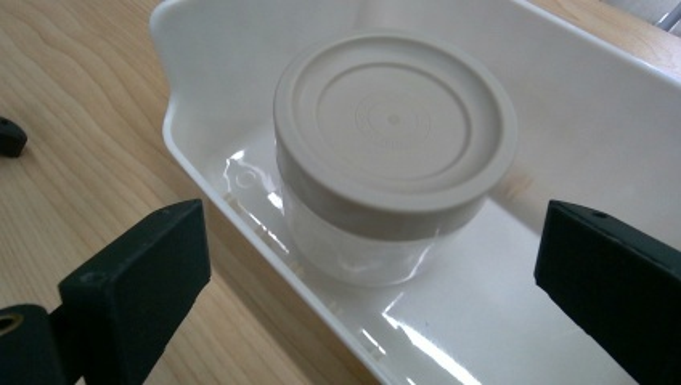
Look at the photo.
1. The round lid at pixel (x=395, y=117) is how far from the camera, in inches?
4.8 in
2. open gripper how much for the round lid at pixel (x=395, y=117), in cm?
7.9 cm
